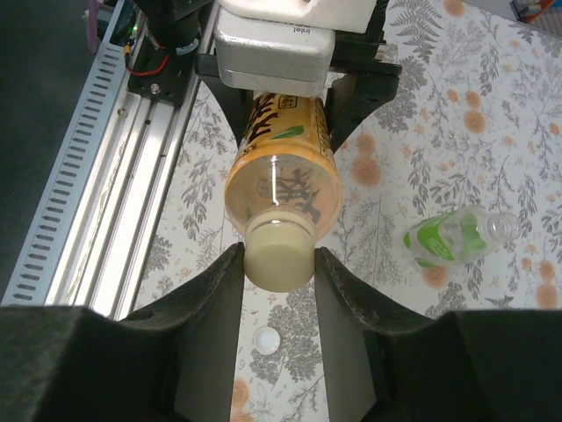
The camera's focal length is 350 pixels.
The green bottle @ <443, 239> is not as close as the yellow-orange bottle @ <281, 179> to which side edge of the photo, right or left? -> Left.
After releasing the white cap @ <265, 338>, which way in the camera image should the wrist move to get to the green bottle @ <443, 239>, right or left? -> Right.
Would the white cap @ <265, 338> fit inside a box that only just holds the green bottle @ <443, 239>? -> Yes.
